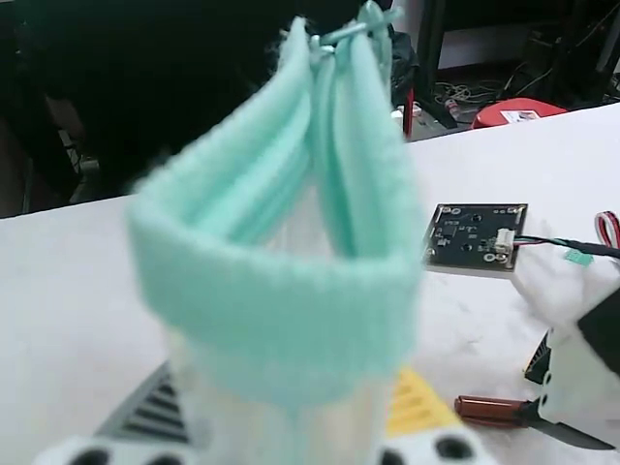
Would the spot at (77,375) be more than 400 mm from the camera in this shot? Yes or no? no
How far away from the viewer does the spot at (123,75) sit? 53.2 cm
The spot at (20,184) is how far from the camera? 128.6 cm
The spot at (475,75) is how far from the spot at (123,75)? 196.8 cm
